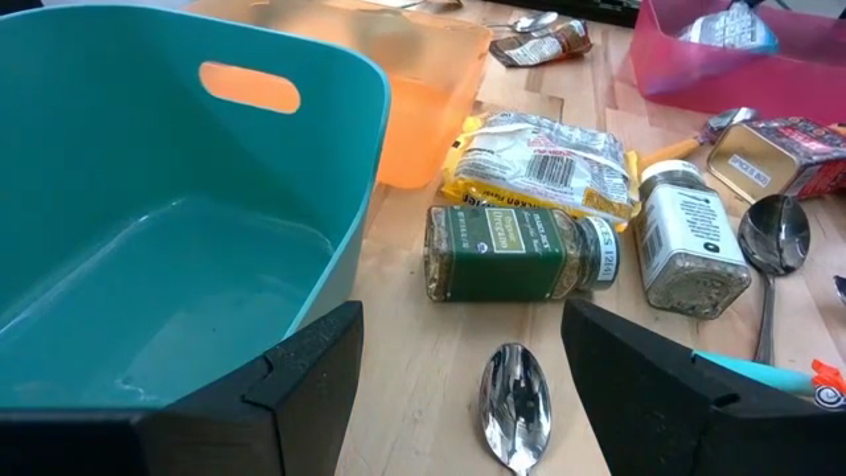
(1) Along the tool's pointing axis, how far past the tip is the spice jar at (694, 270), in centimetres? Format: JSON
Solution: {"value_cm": 12.4}
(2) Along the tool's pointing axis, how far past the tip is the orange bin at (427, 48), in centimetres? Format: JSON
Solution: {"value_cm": 36.5}
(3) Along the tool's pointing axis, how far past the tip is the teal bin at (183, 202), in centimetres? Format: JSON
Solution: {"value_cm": 17.9}
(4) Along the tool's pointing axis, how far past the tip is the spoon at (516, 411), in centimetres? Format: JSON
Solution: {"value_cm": 6.3}
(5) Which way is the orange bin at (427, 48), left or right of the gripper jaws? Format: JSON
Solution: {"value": "left"}
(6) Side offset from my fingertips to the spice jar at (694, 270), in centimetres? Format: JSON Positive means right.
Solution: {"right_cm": 14.0}
